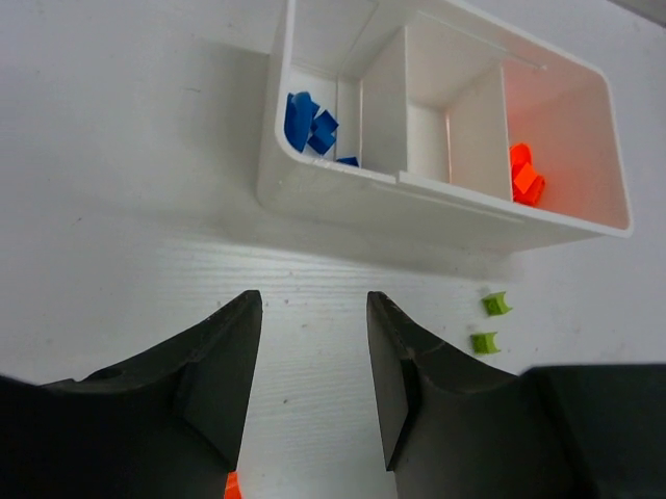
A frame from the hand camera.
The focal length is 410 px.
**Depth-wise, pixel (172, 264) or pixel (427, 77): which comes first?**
Pixel (172, 264).

